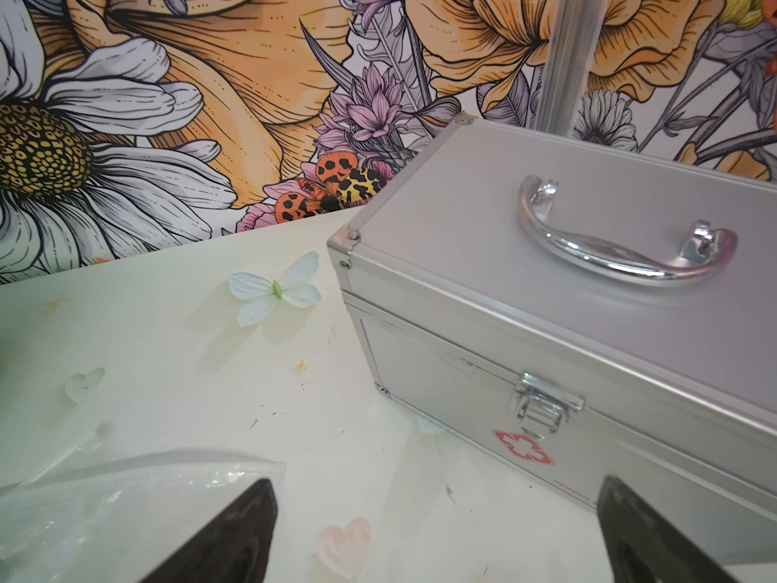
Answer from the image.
If the end effector travels 8 centimetres straight along where it's pointed, does it stop short of the shut silver first-aid case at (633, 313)? True or false? False.
Gripper-to-shut silver first-aid case alignment offset, please. [centimetres] 8.0 centimetres to the right, 2.5 centimetres up.
